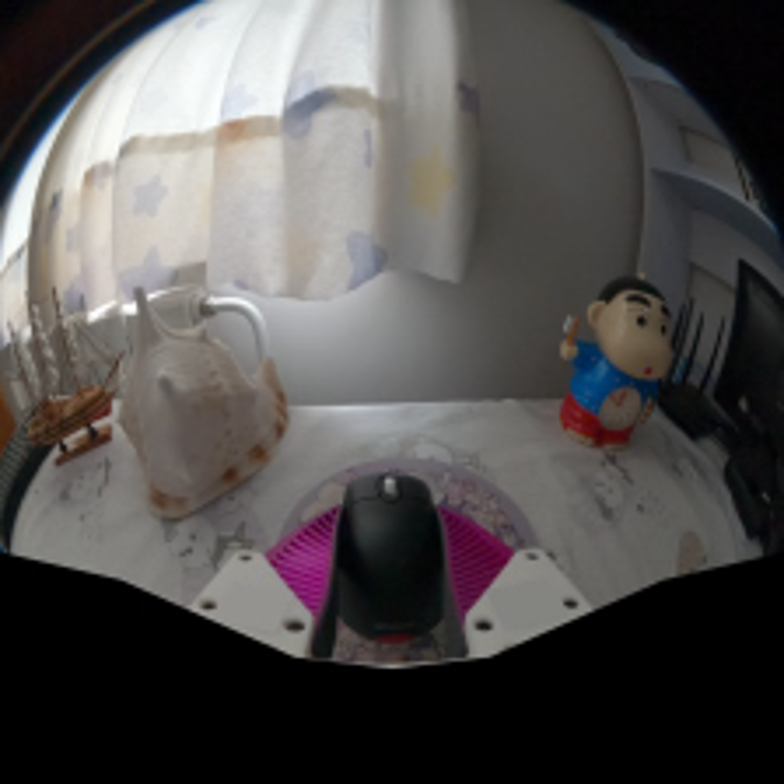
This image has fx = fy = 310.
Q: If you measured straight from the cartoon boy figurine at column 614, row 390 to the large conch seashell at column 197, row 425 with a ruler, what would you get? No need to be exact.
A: about 43 cm
